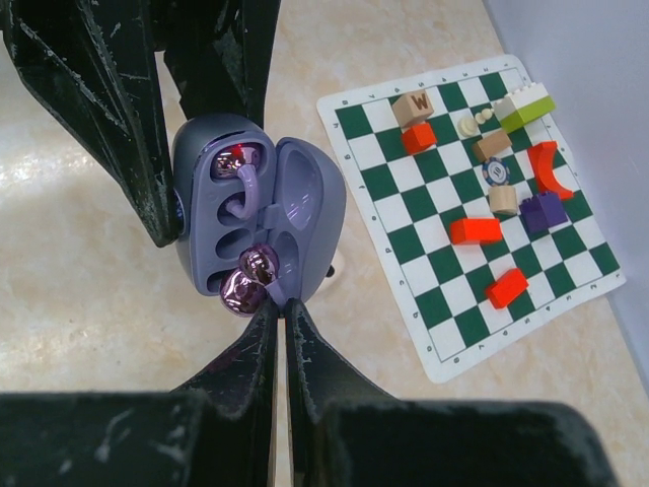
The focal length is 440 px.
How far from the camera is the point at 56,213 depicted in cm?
36.5

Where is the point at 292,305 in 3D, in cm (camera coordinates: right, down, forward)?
(-1.0, 1.9, 13.1)

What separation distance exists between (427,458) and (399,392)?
1.457 feet

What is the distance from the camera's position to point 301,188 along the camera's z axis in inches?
5.11

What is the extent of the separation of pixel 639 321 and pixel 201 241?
0.647 meters

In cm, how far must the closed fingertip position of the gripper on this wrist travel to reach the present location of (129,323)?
27.3

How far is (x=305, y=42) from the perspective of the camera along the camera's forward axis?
1.635 ft

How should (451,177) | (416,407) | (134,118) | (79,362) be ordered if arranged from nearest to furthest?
(416,407) < (134,118) < (79,362) < (451,177)

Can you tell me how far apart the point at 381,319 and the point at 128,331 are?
246 mm

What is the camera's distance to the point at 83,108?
0.140 meters

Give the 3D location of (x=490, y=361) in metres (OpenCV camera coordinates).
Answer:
(0.183, 0.131, 0.497)

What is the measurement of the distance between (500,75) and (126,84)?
59.1 centimetres

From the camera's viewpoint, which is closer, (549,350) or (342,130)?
(342,130)

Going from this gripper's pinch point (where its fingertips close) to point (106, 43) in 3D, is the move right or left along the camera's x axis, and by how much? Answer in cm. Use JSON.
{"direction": "left", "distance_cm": 4.2}

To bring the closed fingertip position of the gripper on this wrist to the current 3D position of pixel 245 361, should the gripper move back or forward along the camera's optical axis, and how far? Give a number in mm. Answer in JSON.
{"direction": "back", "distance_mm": 58}

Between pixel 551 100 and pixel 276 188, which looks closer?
pixel 276 188

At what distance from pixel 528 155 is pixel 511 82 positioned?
0.346 feet

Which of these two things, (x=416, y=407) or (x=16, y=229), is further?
(x=16, y=229)

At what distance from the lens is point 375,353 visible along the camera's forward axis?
1.470 ft

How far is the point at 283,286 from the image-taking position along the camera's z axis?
14.0 centimetres

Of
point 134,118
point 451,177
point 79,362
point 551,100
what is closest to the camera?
point 134,118

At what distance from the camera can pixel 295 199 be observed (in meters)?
0.131

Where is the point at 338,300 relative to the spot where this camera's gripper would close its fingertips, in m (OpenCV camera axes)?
(0.027, 0.036, 0.297)

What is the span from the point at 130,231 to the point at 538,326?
18.30 inches

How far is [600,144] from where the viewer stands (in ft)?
1.885

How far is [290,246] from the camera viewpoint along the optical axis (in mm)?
136

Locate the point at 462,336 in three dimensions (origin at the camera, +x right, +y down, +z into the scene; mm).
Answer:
(151, 102, 490)
